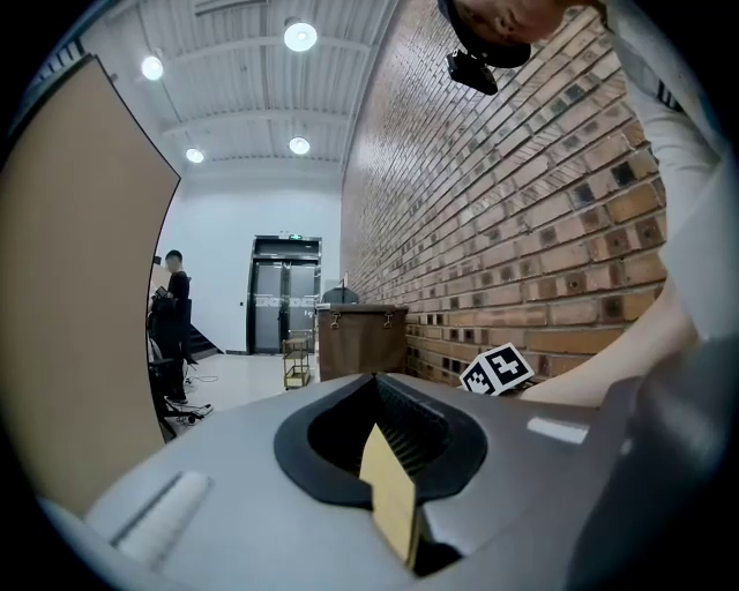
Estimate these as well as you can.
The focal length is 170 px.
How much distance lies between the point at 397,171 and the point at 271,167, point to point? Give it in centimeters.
Straight line: 543.1 cm.
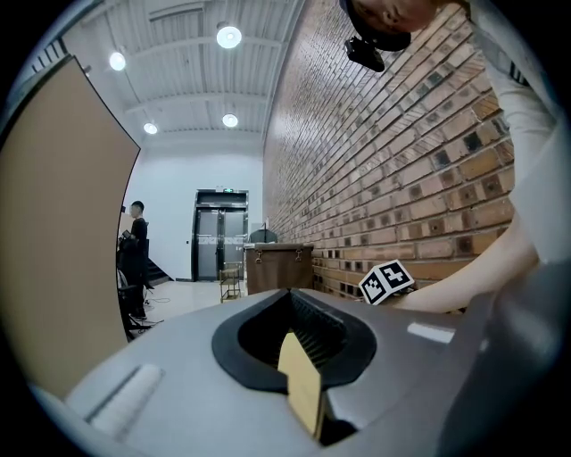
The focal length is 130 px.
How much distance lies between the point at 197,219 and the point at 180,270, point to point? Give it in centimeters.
Straight line: 179.3 cm.
